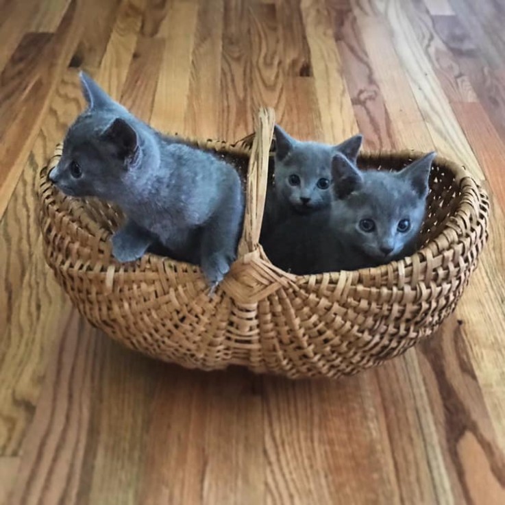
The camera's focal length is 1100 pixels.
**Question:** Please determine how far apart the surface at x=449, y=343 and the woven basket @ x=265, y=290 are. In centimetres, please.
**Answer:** 30 centimetres

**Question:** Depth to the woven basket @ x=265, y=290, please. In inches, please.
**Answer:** 38 inches

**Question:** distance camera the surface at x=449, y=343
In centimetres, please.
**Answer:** 117 centimetres

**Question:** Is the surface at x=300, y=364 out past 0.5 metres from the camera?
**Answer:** yes

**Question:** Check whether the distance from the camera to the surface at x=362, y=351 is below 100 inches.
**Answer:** yes

